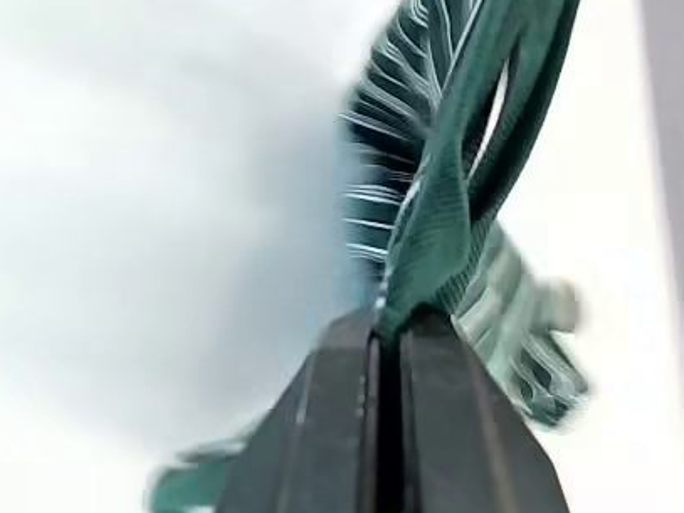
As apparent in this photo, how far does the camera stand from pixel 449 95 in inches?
3.65

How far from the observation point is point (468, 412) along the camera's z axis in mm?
63

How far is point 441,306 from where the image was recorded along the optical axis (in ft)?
0.288

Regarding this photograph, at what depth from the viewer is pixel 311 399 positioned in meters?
0.066

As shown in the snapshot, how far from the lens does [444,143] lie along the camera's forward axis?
0.288 feet

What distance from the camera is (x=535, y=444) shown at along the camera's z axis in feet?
0.199

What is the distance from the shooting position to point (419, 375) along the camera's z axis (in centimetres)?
6.8

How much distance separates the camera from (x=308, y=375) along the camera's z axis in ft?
0.232

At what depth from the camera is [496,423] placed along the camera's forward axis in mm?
62
